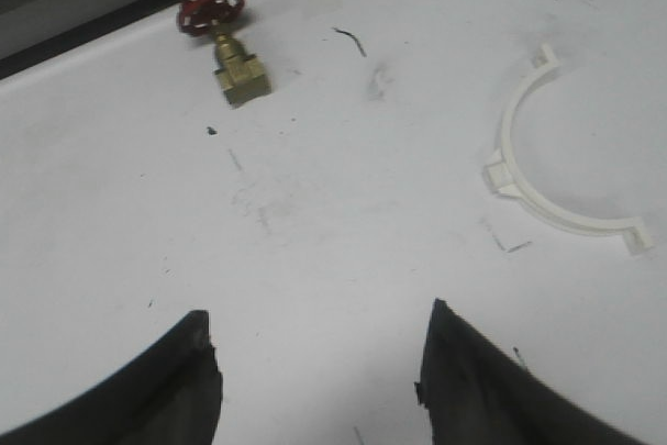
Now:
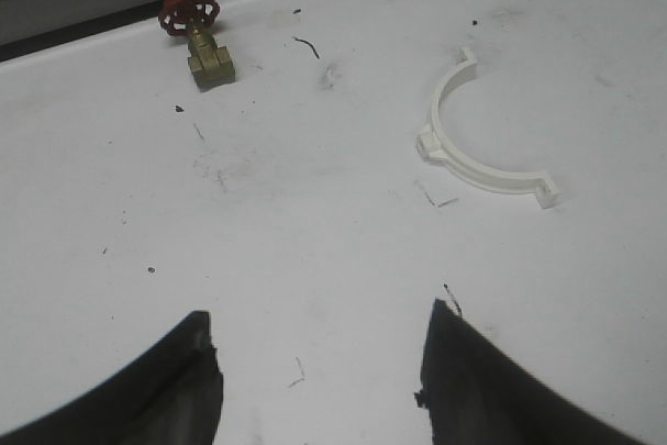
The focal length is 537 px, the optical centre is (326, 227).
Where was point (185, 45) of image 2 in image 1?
[209, 48]
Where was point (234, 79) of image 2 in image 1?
[269, 90]
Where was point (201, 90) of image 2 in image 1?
[234, 106]
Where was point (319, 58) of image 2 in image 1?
[365, 56]
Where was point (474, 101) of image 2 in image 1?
[553, 110]
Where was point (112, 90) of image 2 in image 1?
[135, 109]
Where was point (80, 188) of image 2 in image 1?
[114, 234]
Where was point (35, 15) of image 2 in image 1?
[38, 22]
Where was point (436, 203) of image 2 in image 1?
[506, 248]
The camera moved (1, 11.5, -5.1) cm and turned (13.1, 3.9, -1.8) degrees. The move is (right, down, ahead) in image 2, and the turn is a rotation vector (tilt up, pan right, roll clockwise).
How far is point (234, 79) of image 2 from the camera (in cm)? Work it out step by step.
Same point in image 1: (269, 90)
Lens distortion: small
With the camera's turn undone = (269, 90) rotated by (-13.1, -3.9, 1.8) degrees = (236, 213)
Parallax in y = 213 − 79 = 134 px
Pixels from centre = 213 − 227 = -14 px
Depth = (focal length × move down − pixels from centre × move ahead) ÷ parallax = (537 × 11.5 − (-14) × (-5.1)) ÷ 134 = (6175.5 − 71.4) ÷ 134 = 6104.1 ÷ 134 = 45.6 cm
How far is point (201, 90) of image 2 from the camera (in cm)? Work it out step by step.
Same point in image 1: (234, 106)
Lens distortion: small
With the camera's turn undone = (234, 106) rotated by (-13.1, -3.9, 1.8) degrees = (200, 227)
Parallax in y = 227 − 90 = 137 px
Pixels from centre = 227 − 227 = 0 px
Depth = (focal length × move down − pixels from centre × move ahead) ÷ parallax = (537 × 11.5 − 0 × (-5.1)) ÷ 137 = (6175.5 − 0) ÷ 137 = 6175.5 ÷ 137 = 45.1 cm
